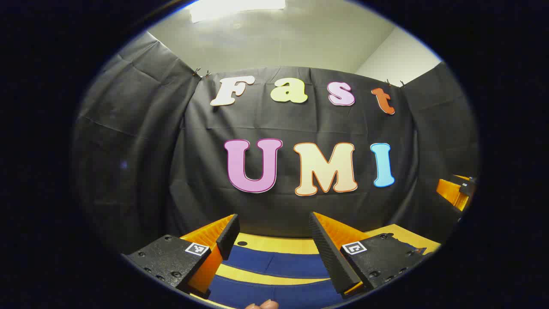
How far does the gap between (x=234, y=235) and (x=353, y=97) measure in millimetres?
1053

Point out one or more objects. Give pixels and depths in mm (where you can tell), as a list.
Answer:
- light panel (235, 8)
- yellow table (279, 245): 595 mm
- blue jeans (274, 264)

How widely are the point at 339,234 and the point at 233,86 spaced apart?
1.044 metres

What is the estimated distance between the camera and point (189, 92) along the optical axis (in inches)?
32.57

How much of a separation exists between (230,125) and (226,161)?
9.34 inches

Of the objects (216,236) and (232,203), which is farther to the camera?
(232,203)

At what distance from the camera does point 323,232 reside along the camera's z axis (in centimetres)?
9.4

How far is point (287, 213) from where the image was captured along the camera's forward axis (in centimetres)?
66.5

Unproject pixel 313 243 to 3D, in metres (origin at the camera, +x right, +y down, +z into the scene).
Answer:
(0.213, 0.532, 0.585)

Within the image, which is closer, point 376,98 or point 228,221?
point 228,221

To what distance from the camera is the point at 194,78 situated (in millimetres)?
858

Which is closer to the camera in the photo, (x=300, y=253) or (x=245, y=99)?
(x=300, y=253)

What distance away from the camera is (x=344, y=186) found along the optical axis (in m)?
0.648

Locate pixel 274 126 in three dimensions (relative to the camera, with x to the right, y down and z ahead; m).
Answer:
(-0.001, -0.188, 0.736)

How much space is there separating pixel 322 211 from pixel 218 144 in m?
0.711

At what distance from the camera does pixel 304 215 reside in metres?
0.655

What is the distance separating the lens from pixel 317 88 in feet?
2.604

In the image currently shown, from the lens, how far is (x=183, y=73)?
0.727 meters
